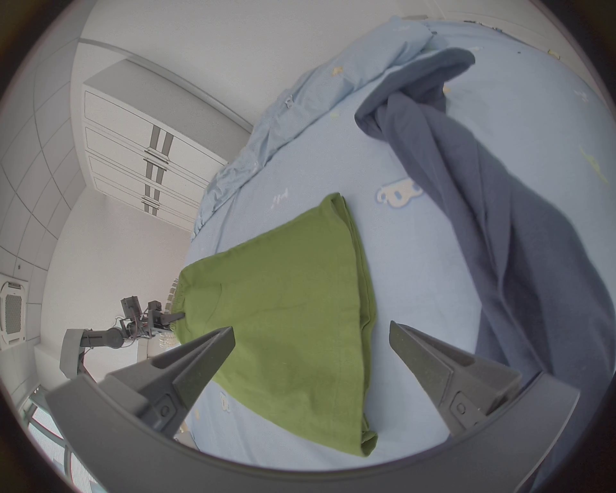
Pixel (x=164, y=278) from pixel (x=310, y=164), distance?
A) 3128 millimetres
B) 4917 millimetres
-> A)
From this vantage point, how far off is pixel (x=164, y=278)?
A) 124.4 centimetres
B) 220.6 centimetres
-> B)
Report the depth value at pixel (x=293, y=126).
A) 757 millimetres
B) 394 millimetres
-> B)
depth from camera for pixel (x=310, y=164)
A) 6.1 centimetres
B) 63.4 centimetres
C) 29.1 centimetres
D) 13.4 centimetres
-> C)
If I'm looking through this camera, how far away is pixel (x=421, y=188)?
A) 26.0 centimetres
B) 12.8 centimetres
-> B)
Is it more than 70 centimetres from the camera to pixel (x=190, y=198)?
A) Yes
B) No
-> A)
